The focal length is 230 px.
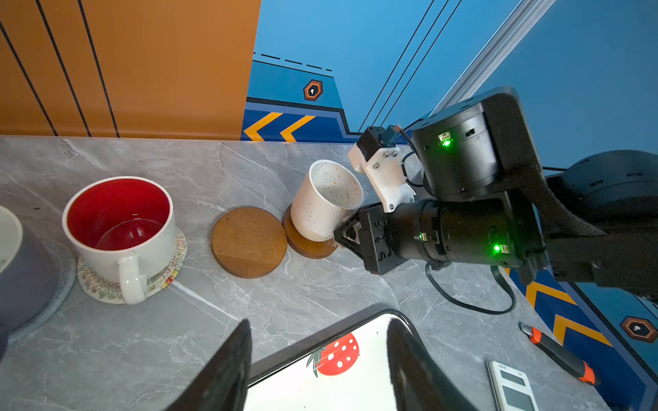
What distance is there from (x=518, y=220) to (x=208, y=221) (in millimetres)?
362

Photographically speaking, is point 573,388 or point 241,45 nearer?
point 241,45

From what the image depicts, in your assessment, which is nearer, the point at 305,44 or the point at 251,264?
the point at 251,264

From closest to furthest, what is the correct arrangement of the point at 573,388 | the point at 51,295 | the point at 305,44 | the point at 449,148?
the point at 449,148 → the point at 51,295 → the point at 305,44 → the point at 573,388

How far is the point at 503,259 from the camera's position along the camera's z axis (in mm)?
168

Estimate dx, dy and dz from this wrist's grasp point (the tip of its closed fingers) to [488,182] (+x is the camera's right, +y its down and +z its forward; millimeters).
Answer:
(117, -64, 66)

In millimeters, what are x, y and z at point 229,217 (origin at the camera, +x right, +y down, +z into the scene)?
(-141, 23, 352)

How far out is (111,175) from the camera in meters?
0.330

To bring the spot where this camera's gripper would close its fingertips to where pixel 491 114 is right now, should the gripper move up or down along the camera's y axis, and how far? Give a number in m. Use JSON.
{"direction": "up", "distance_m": 0.103}

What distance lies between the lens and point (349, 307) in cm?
35.7

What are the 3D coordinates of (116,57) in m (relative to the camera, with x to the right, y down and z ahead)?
(-0.279, -0.184, 0.313)

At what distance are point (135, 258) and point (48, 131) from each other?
30.1 centimetres

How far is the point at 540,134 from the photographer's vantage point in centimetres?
54.9

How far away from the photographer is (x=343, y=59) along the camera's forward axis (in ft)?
1.509

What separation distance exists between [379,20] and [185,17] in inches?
12.84

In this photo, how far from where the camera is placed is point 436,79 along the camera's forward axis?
2.028 feet

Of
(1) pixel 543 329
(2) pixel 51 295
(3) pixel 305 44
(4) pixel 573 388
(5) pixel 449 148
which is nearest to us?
(5) pixel 449 148

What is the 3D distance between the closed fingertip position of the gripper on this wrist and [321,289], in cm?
27.4

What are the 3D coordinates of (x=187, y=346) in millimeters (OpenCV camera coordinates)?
(-149, 151, 257)

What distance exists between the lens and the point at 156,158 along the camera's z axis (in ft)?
1.225

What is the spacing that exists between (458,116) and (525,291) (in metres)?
0.688

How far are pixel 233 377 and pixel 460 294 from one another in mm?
516

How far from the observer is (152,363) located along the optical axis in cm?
23.8

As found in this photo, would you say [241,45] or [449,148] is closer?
[449,148]

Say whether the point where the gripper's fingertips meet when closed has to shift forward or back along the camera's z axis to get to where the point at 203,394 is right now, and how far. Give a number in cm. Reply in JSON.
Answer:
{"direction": "back", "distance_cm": 3.4}

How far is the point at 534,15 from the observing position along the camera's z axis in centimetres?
52.6

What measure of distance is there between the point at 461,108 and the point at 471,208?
2.94 inches
